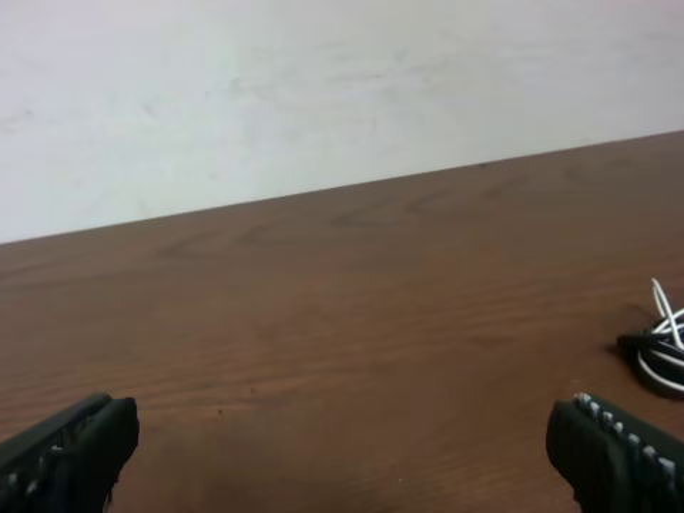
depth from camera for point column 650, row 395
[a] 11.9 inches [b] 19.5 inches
a
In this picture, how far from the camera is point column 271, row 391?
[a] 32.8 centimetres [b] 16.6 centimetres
a
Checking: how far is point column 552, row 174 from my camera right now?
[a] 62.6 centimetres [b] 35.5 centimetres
a
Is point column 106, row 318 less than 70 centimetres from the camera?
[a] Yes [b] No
a
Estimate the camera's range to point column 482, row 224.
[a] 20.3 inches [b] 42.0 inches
a
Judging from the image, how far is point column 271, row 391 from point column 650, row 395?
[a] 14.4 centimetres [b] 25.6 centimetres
b
